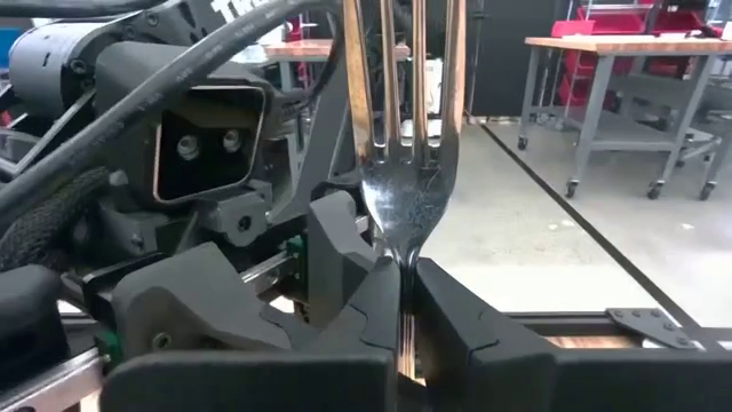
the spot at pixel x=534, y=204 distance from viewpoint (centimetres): 261.1
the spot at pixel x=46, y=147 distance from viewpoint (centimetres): 14.2
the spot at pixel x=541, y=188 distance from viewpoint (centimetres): 285.1
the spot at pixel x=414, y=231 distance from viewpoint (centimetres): 10.0
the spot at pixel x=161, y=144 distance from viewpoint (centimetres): 12.0
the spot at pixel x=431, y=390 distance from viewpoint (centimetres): 7.9
